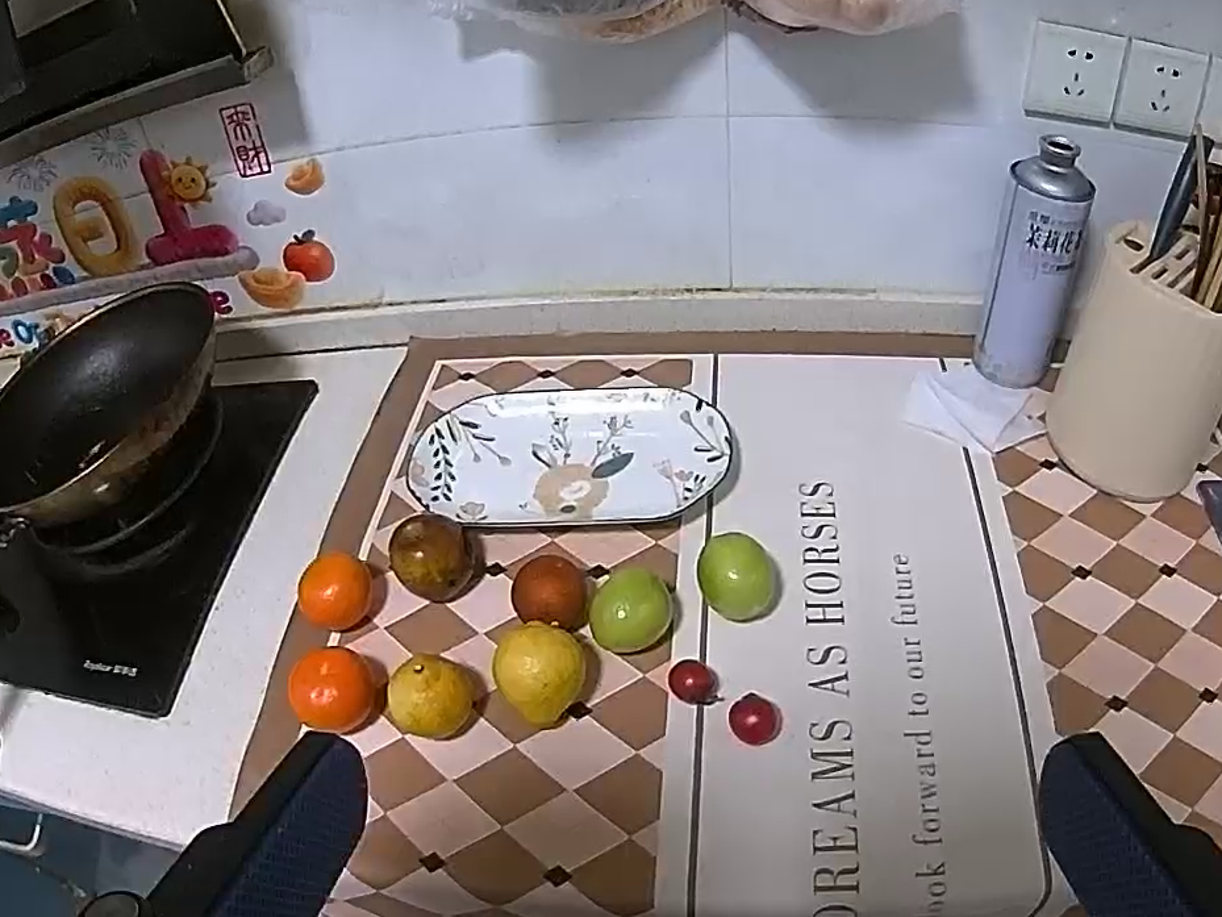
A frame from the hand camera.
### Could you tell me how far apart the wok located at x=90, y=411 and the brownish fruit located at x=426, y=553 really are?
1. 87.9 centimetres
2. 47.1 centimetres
2.

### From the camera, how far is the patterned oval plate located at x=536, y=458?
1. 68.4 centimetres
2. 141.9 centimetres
1.

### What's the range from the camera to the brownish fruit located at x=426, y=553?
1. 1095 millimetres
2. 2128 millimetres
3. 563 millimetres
3.

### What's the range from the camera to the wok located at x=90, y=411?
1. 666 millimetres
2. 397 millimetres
1.

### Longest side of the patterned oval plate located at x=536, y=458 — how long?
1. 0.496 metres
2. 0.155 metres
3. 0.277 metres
3.

